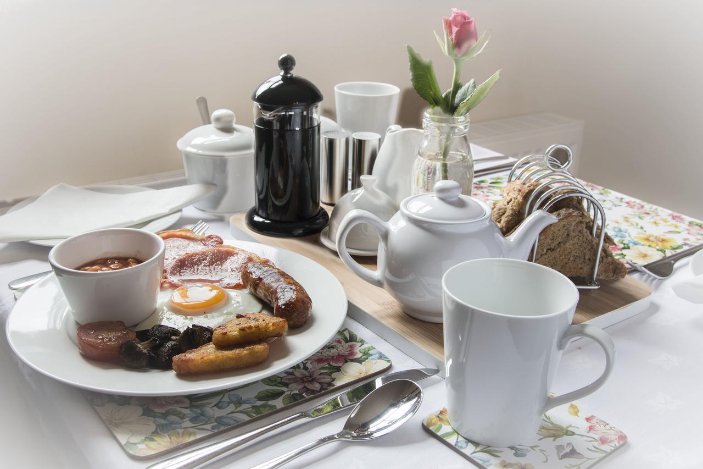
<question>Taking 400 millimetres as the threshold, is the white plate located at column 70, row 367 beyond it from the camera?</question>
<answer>Yes.</answer>
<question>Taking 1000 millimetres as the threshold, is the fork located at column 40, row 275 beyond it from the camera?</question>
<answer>No.</answer>
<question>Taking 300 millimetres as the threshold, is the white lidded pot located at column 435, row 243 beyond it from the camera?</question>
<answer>Yes.</answer>
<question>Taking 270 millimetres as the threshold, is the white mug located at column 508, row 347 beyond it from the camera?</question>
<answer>Yes.</answer>
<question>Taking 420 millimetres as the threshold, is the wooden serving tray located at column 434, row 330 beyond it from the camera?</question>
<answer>Yes.</answer>
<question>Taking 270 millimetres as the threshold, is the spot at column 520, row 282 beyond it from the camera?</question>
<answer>Yes.</answer>
